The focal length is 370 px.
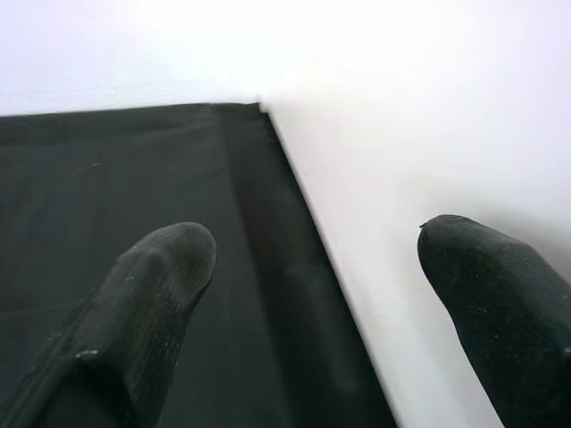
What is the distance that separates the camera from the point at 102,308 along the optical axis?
0.198 feet

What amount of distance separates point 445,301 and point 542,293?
0.104 ft

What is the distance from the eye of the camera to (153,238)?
81 millimetres

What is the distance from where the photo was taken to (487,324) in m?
0.072

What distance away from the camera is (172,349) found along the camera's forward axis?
2.78 inches

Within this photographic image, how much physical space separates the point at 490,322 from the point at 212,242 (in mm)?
68

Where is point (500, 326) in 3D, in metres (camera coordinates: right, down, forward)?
(0.040, 0.022, 0.068)

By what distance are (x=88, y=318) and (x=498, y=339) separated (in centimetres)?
7.4

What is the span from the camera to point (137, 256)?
7.2cm

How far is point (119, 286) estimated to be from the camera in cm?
6.4

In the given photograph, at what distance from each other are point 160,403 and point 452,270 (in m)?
0.069

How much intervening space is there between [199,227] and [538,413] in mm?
79

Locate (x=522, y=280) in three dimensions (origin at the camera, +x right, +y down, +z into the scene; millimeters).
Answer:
(42, 12, 65)

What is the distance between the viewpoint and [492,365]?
0.235 ft

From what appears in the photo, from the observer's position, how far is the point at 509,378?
0.067 m

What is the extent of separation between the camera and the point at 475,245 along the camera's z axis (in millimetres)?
78

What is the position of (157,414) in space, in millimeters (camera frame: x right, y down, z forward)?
(-24, 37, 66)
